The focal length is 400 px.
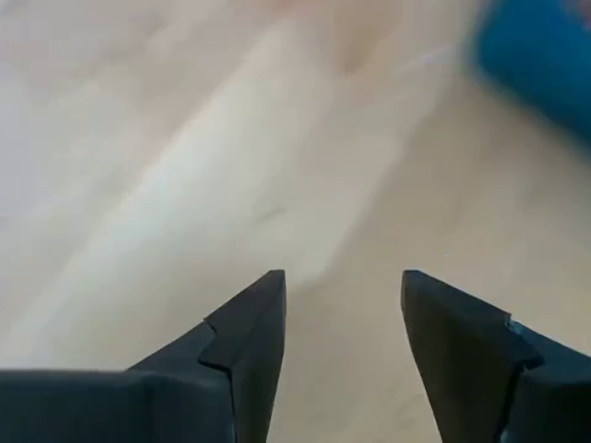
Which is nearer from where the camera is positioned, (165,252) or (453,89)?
(165,252)

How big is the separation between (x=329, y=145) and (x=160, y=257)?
0.099 metres

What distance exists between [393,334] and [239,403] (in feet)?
0.508

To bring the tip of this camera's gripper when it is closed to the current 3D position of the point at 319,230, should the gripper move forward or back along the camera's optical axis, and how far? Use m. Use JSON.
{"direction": "forward", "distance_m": 0.089}

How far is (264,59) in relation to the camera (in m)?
0.202

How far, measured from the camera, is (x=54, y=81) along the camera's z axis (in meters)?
0.173

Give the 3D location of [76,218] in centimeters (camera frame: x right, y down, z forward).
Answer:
(-9.1, -0.1, 16.9)

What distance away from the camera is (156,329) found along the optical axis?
0.564ft

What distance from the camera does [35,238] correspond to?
6.44 inches

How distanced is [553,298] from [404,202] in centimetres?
11.5

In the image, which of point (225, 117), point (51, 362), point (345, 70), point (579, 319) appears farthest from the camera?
point (579, 319)

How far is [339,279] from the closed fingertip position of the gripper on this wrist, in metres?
0.090

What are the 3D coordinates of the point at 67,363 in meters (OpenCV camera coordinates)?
(-0.091, 0.057, 0.161)

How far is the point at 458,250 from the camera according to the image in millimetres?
220

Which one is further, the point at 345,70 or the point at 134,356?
the point at 345,70

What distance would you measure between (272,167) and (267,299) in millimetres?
118

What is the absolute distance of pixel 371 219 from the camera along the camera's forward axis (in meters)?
0.207

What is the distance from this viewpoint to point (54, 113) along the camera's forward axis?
17.1cm

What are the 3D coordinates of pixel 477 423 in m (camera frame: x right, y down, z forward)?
(0.032, 0.036, 0.069)

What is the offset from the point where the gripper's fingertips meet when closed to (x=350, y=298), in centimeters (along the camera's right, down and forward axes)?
(1.4, 1.8, 8.9)

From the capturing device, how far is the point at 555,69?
199mm

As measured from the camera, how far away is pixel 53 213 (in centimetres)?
16.7

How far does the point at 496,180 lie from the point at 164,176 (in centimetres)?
18.7

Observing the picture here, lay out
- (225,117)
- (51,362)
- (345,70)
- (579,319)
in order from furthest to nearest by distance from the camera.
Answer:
(579,319) → (345,70) → (225,117) → (51,362)

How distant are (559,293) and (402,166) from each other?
0.129m

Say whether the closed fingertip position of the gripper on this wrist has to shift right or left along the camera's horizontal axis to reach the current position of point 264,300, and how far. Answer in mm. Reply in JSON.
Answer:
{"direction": "left", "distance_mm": 20}
